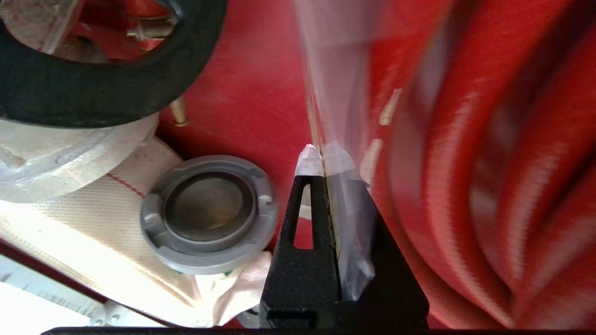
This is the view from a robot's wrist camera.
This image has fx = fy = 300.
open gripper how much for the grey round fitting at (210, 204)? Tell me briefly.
4.1in or so.

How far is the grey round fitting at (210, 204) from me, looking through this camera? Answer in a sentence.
It's roughly 10.1in from the lens.

